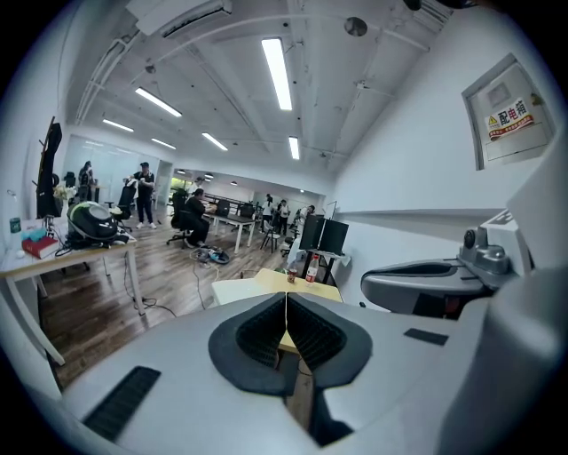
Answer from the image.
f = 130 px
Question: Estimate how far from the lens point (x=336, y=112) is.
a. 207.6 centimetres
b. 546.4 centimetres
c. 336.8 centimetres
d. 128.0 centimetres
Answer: a

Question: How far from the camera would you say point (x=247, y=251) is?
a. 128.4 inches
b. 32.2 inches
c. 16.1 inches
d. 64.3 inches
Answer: a

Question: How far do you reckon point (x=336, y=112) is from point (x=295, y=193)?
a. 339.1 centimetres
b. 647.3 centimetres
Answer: a

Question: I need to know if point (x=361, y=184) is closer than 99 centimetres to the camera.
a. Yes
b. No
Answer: b

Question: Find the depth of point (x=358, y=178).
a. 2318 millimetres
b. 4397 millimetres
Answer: a

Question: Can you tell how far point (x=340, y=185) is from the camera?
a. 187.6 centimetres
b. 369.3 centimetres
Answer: b

